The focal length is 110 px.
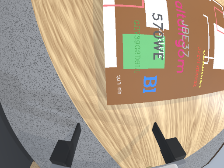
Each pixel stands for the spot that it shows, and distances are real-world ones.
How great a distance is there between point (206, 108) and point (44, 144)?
275mm

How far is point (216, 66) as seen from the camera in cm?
9.2

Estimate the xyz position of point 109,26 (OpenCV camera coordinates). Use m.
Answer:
(-0.002, -0.046, 0.076)

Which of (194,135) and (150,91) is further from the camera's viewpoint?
(194,135)

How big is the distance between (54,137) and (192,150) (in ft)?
0.941

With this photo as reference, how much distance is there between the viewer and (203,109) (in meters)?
0.124

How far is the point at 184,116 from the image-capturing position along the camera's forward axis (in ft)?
0.405

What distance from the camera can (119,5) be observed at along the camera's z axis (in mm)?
71

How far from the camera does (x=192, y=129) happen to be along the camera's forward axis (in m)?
0.136

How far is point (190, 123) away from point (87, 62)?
0.174m

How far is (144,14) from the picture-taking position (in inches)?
2.90

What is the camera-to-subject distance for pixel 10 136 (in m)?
0.249

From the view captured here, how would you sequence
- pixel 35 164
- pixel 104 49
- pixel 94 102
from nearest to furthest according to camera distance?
pixel 104 49
pixel 94 102
pixel 35 164

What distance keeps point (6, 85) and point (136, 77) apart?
0.169 m

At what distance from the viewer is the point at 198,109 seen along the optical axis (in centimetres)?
12.2

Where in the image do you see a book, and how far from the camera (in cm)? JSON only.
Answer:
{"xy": [162, 49], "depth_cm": 8.4}

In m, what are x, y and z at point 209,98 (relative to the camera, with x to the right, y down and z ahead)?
(0.158, 0.023, 0.118)

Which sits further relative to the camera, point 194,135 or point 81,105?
point 194,135
